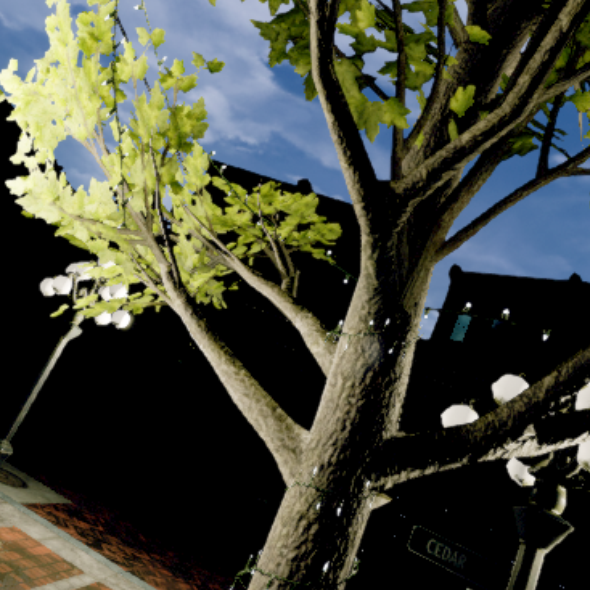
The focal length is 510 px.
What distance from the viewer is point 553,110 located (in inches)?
73.1

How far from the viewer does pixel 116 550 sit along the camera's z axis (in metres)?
8.00

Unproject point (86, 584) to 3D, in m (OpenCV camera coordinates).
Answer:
(-2.45, 3.37, 5.69)

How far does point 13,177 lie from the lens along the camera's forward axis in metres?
21.3

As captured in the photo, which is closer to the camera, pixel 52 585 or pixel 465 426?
pixel 465 426

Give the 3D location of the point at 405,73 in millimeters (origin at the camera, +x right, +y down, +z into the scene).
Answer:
(364, -754, 1821)

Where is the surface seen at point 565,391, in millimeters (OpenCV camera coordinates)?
(755, 276, 1571)

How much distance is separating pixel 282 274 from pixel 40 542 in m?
5.56

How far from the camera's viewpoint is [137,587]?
21.2ft

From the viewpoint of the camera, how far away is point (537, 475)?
11.8ft

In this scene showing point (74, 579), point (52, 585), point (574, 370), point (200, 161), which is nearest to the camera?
point (574, 370)

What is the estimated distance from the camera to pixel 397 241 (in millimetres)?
1986

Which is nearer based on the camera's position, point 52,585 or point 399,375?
point 399,375

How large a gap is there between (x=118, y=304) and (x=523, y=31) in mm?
2490

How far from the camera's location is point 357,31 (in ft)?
5.84

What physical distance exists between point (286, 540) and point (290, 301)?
4.01 ft

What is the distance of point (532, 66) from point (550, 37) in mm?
69

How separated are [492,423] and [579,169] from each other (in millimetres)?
928

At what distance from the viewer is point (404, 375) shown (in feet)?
6.70

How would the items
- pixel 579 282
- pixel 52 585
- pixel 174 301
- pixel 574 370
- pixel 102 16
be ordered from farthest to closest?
1. pixel 579 282
2. pixel 52 585
3. pixel 102 16
4. pixel 174 301
5. pixel 574 370

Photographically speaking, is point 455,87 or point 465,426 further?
point 455,87

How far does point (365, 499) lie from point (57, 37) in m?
2.49

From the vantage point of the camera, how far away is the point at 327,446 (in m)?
1.88
